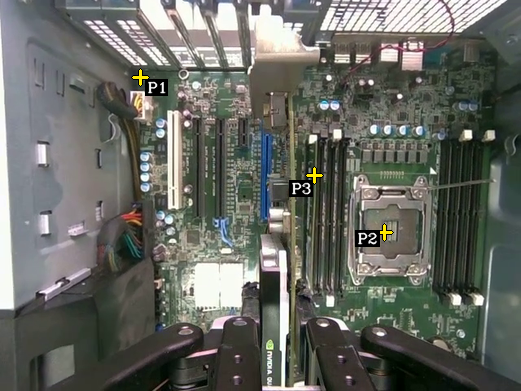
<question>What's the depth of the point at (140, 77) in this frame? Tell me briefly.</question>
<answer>The distance between the lens and the point at (140, 77) is 28.6 cm.</answer>
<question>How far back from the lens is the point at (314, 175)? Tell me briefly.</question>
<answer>The range from the camera to the point at (314, 175) is 29.0 cm.</answer>
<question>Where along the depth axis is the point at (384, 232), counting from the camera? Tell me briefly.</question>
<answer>The distance from the camera to the point at (384, 232) is 29.6 cm.</answer>
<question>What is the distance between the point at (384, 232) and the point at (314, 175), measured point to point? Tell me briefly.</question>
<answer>The 3D distance between the point at (384, 232) and the point at (314, 175) comes to 8.4 cm.</answer>
